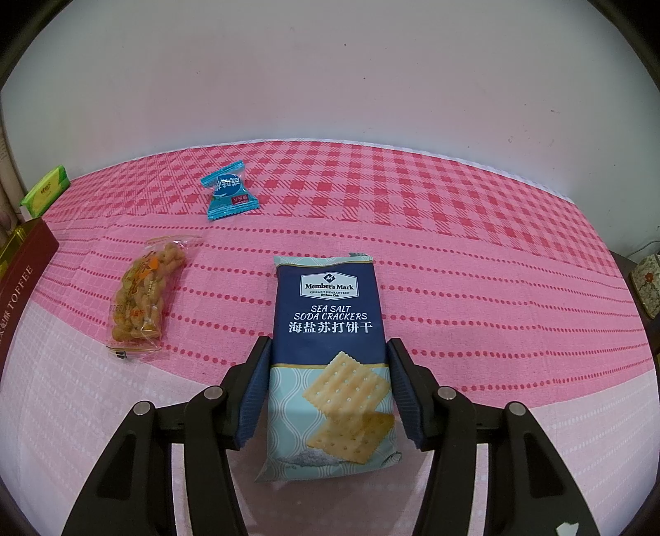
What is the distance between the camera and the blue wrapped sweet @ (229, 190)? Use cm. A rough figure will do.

19 cm

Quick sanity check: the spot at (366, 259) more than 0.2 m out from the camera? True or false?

false

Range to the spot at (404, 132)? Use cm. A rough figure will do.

28 cm

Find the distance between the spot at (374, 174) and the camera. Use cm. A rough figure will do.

24 cm

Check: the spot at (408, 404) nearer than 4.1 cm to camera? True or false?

false

